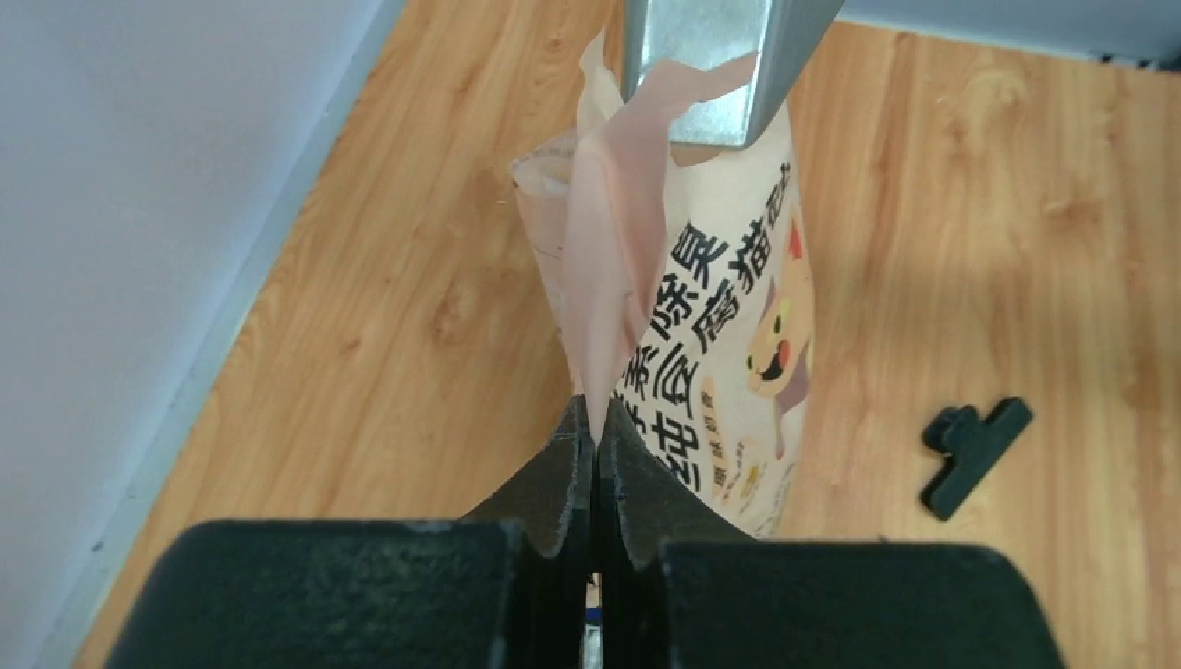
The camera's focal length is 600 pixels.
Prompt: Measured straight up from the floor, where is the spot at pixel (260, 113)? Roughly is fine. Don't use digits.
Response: four centimetres

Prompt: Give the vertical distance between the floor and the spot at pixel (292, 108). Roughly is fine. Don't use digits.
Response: two centimetres

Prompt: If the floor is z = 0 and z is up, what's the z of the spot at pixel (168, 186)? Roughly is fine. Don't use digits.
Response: eight centimetres

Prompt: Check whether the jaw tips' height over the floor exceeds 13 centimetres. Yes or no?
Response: yes

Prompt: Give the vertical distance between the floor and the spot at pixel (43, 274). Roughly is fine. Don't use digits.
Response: twelve centimetres

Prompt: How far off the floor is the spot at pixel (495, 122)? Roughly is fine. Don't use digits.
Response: zero centimetres

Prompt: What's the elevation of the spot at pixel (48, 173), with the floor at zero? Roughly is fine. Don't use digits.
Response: fourteen centimetres

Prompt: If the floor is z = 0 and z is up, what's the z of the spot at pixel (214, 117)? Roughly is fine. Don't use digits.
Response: eight centimetres

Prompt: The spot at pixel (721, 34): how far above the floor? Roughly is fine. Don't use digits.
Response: twenty-six centimetres

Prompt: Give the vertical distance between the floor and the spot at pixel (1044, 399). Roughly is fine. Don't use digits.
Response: zero centimetres

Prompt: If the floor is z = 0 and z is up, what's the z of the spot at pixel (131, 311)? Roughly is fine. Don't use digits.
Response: five centimetres

